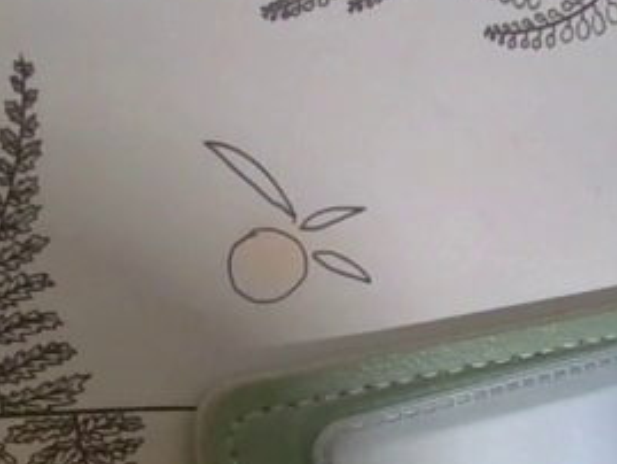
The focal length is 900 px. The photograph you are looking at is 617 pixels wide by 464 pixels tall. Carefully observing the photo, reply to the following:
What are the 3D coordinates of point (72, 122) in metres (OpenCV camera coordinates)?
(-0.022, -0.010, 0.084)

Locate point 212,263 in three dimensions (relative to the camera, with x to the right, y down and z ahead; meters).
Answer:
(-0.010, 0.003, 0.090)

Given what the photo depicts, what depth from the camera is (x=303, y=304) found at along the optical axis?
0.09m

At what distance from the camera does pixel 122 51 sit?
0.282ft

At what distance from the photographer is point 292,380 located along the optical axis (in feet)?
0.30

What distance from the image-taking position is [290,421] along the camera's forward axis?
9.3 centimetres

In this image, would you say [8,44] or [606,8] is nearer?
[8,44]

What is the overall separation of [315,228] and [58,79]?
3.0 cm

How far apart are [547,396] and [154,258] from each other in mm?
49

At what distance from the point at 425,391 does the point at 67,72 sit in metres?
0.05

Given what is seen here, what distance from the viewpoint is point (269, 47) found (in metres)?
0.09

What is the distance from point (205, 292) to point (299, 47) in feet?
0.09

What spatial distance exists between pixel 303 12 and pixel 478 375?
44mm

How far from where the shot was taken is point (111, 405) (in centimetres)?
8.7

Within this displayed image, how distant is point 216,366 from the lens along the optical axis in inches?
3.57

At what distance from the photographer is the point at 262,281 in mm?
92

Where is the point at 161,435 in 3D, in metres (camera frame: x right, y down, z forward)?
(-0.015, 0.021, 0.089)

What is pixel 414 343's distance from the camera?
0.10m
